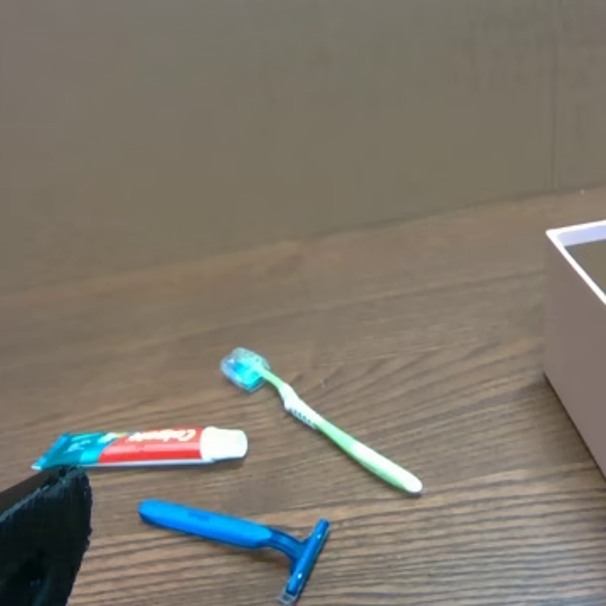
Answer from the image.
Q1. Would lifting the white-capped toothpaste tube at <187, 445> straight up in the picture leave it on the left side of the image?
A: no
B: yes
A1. B

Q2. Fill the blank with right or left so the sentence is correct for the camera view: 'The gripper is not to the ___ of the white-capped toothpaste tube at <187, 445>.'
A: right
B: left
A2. B

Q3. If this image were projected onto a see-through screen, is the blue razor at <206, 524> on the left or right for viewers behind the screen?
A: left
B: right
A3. B

